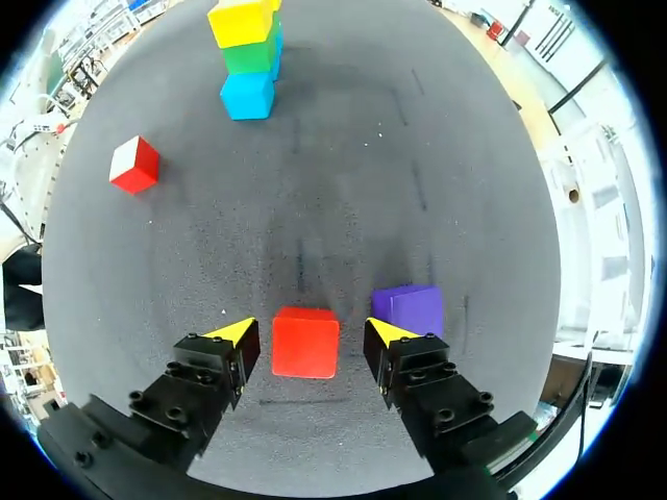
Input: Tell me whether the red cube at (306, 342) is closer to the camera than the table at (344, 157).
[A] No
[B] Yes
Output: B
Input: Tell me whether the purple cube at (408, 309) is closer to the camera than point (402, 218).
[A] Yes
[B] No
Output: A
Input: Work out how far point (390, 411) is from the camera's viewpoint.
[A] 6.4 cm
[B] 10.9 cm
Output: B
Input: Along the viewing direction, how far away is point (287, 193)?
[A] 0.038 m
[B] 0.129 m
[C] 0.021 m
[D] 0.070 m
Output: B
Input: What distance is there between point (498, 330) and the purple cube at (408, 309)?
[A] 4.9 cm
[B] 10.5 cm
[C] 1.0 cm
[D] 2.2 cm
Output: B
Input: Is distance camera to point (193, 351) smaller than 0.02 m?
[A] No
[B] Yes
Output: A
